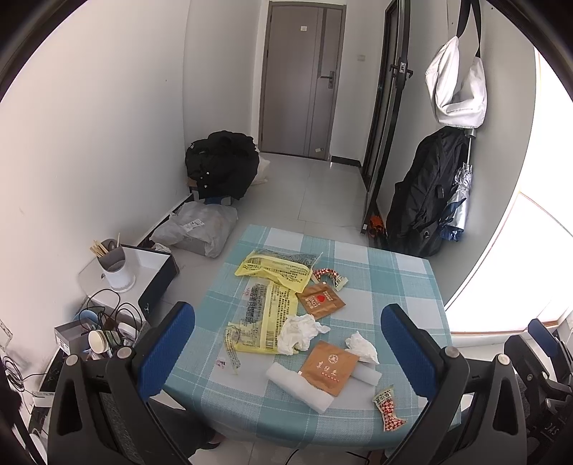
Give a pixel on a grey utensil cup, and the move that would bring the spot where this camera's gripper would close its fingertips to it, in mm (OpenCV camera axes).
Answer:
[114,264], offset (-606, 38, 475)

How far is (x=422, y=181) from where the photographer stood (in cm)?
51.8

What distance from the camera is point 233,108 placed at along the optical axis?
1705 millimetres

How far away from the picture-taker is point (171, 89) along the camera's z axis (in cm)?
84.5

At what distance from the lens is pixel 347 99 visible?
197.2 centimetres

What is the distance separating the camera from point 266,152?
2481 mm

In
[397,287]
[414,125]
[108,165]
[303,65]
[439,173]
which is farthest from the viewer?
[303,65]

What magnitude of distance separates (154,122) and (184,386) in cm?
111.5

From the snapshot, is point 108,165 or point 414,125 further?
point 414,125

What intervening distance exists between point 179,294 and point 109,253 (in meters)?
0.34

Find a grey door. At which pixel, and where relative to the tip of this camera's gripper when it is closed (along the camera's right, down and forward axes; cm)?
(301, 82), offset (17.0, -180.9, 182.0)

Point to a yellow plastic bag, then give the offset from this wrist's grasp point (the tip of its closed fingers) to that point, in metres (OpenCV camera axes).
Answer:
[266,304], offset (-0.029, 0.057, 0.191)

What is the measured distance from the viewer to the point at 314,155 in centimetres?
247.1

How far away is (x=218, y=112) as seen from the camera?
1.46 m

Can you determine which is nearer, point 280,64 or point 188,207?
point 188,207

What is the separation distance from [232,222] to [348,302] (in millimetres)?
910

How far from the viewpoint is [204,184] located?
1095mm

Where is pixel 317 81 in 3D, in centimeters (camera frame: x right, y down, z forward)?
(34.7, -176.9, 191.0)

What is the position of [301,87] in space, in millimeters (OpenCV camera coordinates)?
(170, -1728, 1984)

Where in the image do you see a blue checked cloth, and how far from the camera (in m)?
(376, 278), 0.403 m

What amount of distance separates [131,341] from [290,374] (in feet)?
2.03
